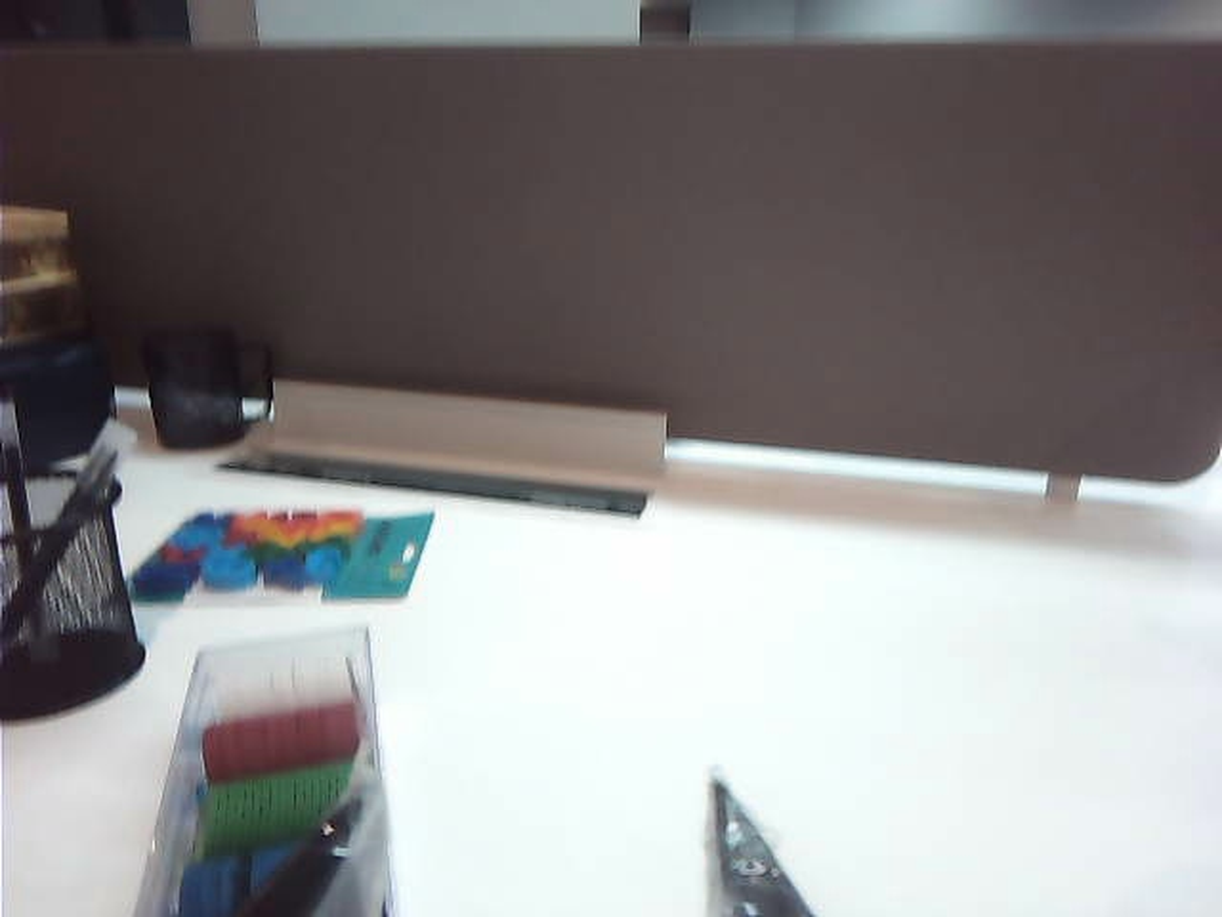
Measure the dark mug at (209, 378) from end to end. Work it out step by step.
Real size ≈ 10.2 cm
Edges: (203, 329), (217, 443)
Size in the image = √((217 − 203)² + (443 − 329)²) = 115 px
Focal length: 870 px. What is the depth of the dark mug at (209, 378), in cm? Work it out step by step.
Depth = focal length × real size ÷ size in the image = 870 × 10.2 ÷ 115 = 77.2 cm
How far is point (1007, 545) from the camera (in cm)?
61.5
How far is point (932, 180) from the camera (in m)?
0.638
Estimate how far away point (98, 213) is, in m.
0.815
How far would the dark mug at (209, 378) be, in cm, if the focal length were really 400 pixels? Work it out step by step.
Depth = focal length × real size ÷ size in the image = 400 × 10.2 ÷ 115 = 35.5 cm
